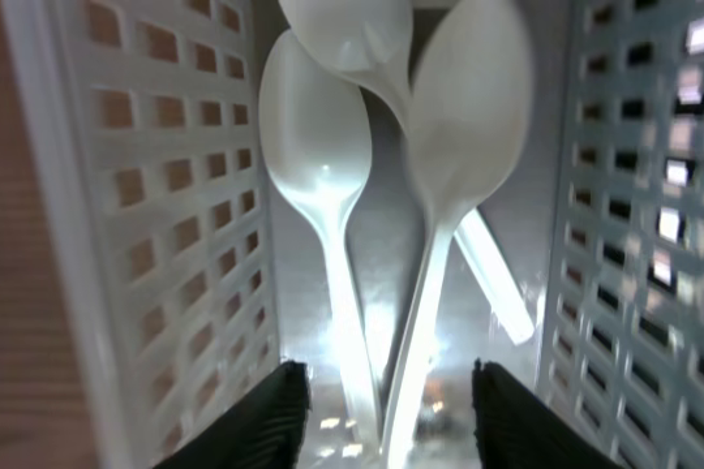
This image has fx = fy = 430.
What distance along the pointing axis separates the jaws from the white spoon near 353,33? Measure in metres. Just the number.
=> 0.081
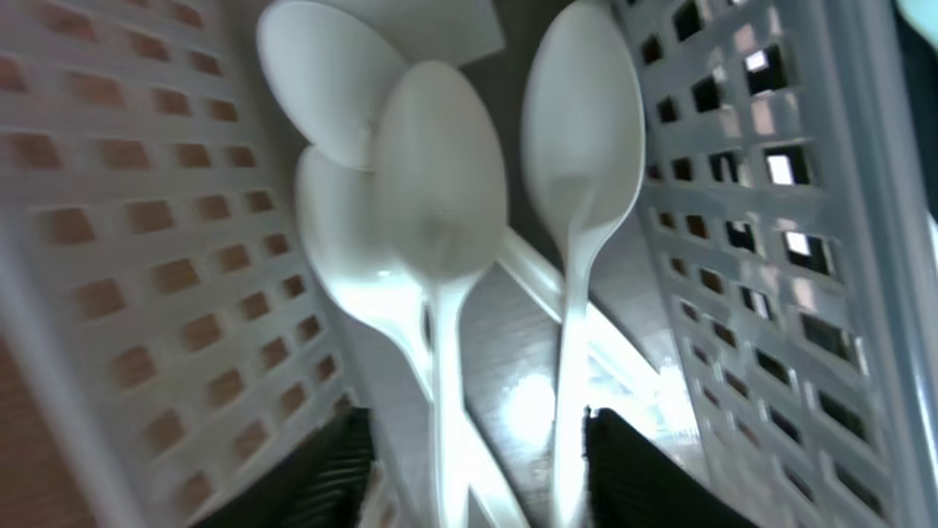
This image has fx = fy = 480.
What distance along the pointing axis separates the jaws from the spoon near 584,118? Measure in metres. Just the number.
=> 0.062
